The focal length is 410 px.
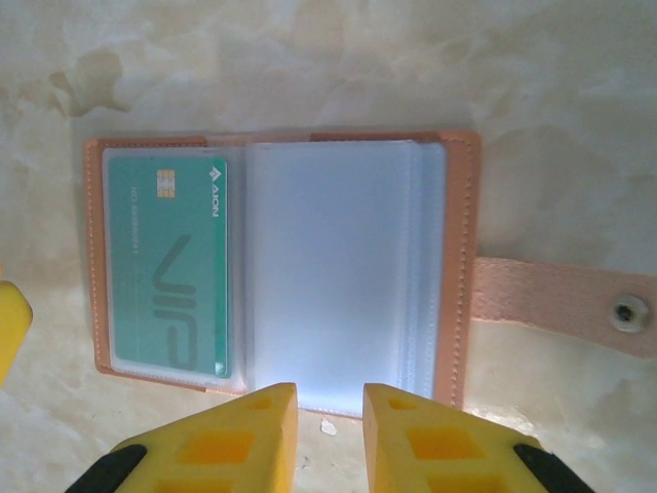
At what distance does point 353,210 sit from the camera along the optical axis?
0.138 m

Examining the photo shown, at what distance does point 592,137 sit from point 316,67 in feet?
0.307

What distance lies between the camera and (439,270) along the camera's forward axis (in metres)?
0.136

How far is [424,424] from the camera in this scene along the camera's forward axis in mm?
71

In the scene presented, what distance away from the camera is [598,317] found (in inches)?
4.58

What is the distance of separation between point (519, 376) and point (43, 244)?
214 millimetres

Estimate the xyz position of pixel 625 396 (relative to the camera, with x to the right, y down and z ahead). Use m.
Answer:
(0.094, 0.046, 0.126)

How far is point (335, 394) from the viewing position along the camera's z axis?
146mm

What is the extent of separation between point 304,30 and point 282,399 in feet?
0.416

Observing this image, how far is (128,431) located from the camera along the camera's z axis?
0.614 ft

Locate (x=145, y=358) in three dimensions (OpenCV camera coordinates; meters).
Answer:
(-0.078, 0.046, 0.170)

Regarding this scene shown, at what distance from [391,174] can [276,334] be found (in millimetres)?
71

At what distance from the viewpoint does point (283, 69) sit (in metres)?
0.149

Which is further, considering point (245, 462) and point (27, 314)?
point (27, 314)

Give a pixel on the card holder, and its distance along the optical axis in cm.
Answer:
(459,258), 13.5 cm

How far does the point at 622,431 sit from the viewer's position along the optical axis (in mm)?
128

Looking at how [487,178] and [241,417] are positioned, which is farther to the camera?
[487,178]

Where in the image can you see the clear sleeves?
(329, 267)

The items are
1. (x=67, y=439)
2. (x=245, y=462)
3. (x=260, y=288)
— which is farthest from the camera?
(x=67, y=439)
